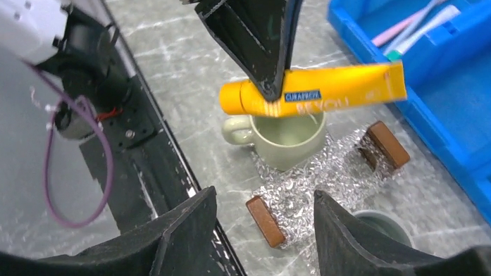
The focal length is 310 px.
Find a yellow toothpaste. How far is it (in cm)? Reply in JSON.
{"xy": [322, 90], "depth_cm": 22.9}
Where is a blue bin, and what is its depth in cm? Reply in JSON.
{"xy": [483, 110], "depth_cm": 44.1}
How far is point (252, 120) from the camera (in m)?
0.36
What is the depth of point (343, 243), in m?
0.08
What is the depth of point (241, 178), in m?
0.44
